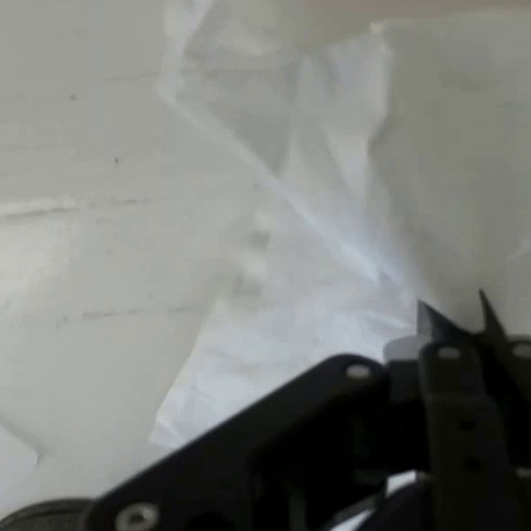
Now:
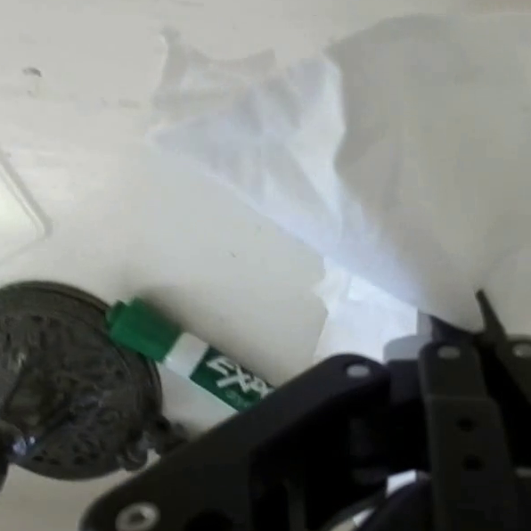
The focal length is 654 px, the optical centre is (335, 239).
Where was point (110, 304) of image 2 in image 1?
hidden
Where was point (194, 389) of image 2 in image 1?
out of view
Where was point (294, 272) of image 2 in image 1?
hidden
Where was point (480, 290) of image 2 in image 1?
moved
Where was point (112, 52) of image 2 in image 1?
[59, 267]
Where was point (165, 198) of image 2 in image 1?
[159, 395]
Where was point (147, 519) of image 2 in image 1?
on the gripper
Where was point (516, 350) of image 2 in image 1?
on the gripper
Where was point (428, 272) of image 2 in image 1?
moved
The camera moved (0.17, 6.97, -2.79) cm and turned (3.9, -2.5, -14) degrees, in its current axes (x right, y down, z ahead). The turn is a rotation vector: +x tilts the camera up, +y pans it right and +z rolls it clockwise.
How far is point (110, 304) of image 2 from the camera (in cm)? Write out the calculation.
In image 1: hidden, so can't triangulate
Depth ≈ 27.0 cm
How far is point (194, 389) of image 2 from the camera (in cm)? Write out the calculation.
In image 1: out of view, so can't triangulate
Depth ≈ 28.0 cm
